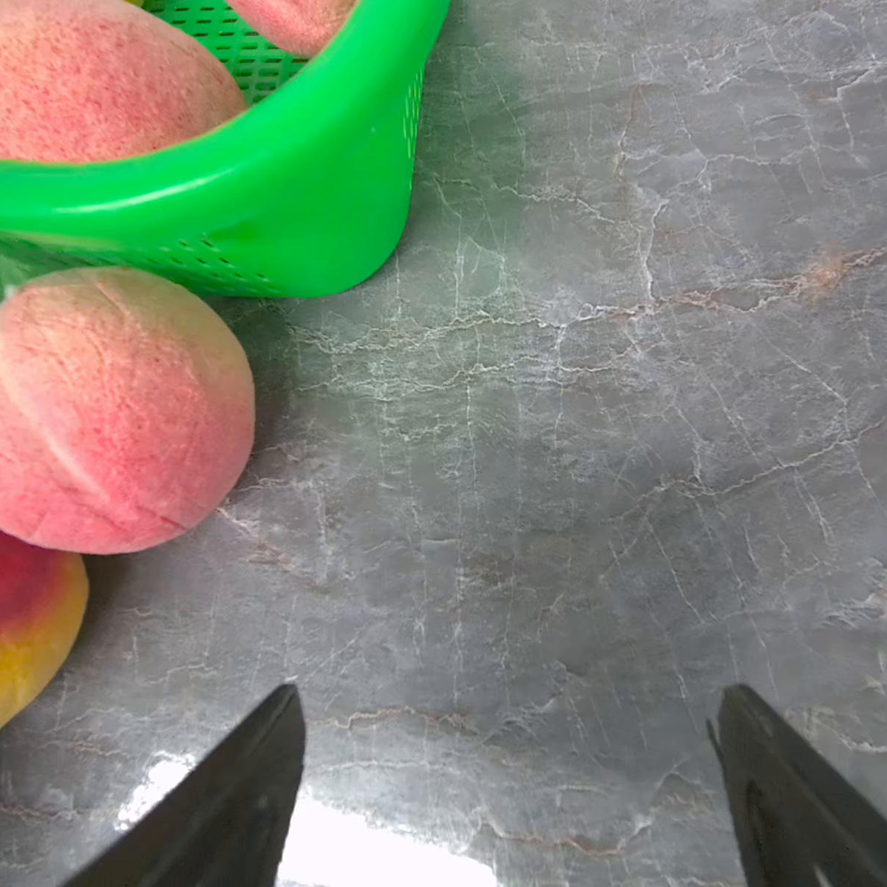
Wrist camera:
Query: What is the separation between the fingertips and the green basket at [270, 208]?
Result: Distance is 103 millimetres.
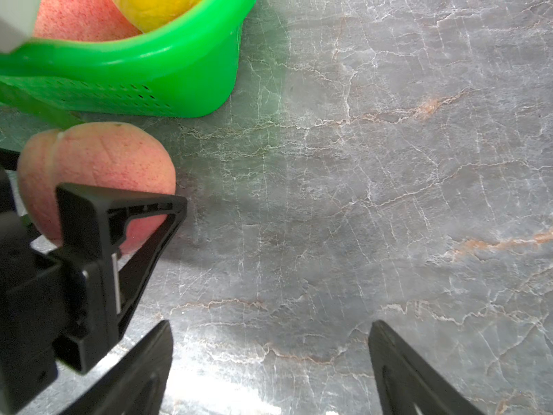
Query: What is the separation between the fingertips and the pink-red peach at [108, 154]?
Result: Distance is 110 millimetres.
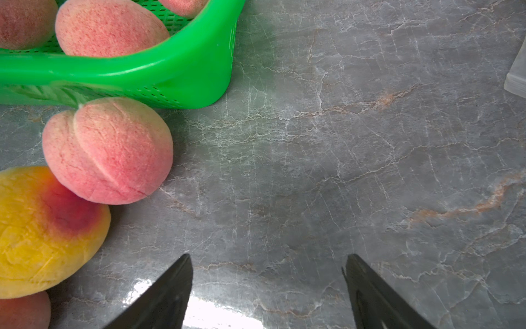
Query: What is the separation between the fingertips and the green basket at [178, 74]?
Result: Distance is 110 millimetres.
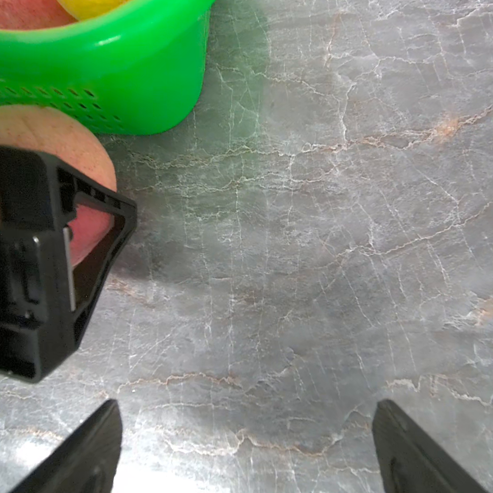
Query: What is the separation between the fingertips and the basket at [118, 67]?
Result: Distance is 113 millimetres.
